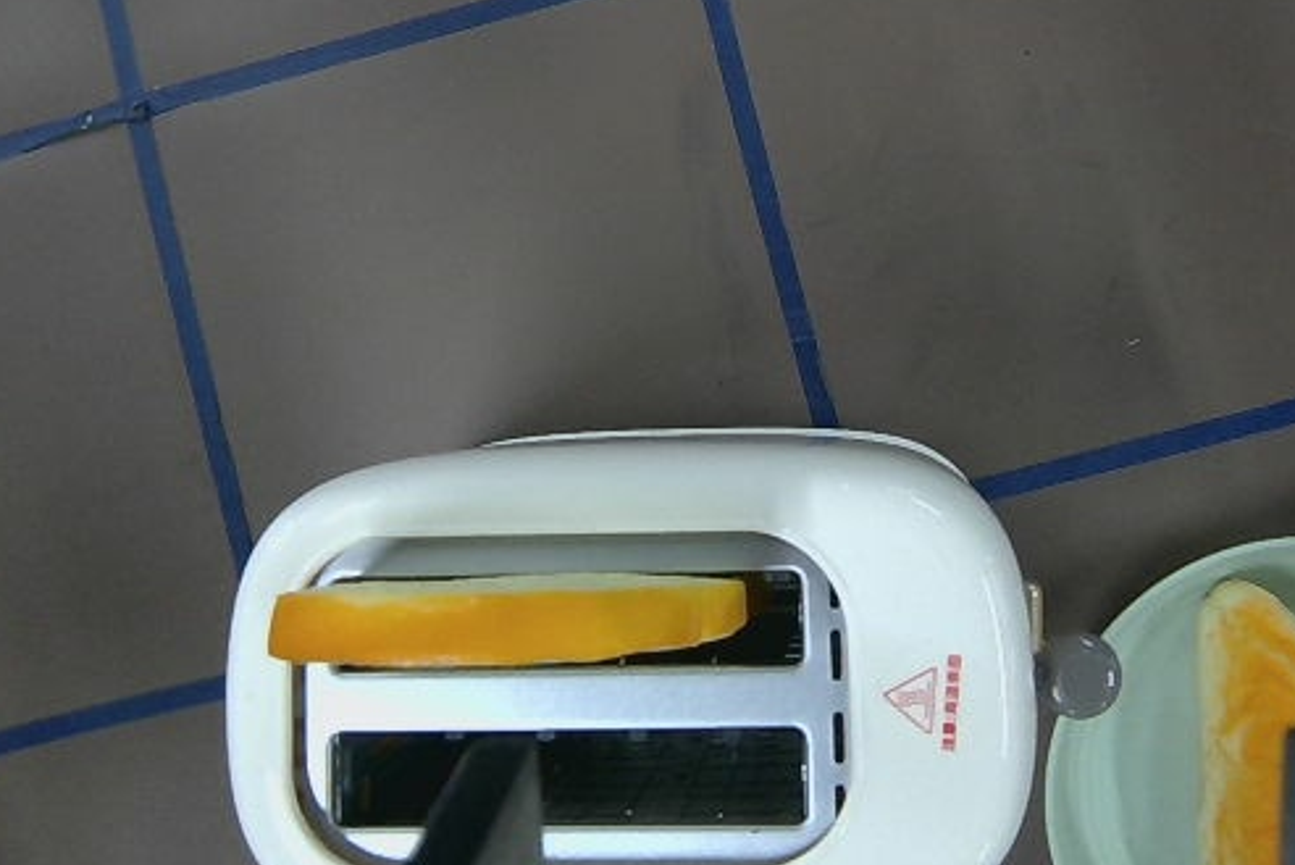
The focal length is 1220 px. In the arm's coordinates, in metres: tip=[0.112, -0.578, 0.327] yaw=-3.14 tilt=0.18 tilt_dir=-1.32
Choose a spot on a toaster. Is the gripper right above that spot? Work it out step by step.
Toaster: at (815, 771)
Where the gripper would land: (889, 576)
Offset right in the image ≈ -0.021 m
Offset up in the image ≈ -0.052 m
Image right, in the arm's axes = (cos(yaw), sin(yaw)) = (cos(-3.14), sin(-3.14)) = (-1.000, -0.002)
Image up, in the arm's axes = (-sin(yaw), cos(yaw)) = (0.002, -1.000)
Move = offset right × image right + offset up × image up = -0.021 × (-1.000, -0.002) + (-0.052) × (0.002, -1.000) = (0.021, 0.052) m
Target = tip + move = (0.112, -0.578) + (0.021, 0.052) = (0.133, -0.526) m
Length of the move = √(0.021² + 0.052²) = 0.056 m
Lined up (within 0.02 m)? 0.056 ≥ 0.02, so no
